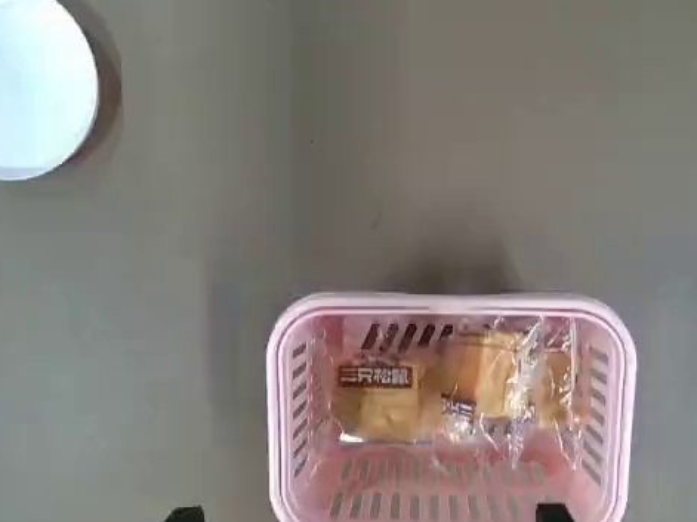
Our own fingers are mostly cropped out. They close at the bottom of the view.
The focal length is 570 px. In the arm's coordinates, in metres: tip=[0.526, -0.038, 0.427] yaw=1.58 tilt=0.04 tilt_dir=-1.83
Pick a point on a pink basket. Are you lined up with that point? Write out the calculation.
Pink basket: pixel (450, 507)
Going straight down, the gripper lands at: (415, 318)
Offset right in the image ≈ 0.032 m
Offset up in the image ≈ -0.155 m
Image right, in the arm's axes = (cos(yaw), sin(yaw)) = (cos(1.58), sin(1.58)) = (-0.009, 1.000)
Image up, in the arm's axes = (-sin(yaw), cos(yaw)) = (-1.000, -0.009)
Move = offset right × image right + offset up × image up = 0.032 × (-0.009, 1.000) + (-0.155) × (-1.000, -0.009) = (0.155, 0.033) m
New position = tip + move = (0.526, -0.038) + (0.155, 0.033) = (0.681, -0.005) m
Length of the move = √(0.155² + 0.033²) = 0.158 m
Lined up (within 0.02 m)? 0.158 ≥ 0.02, so no
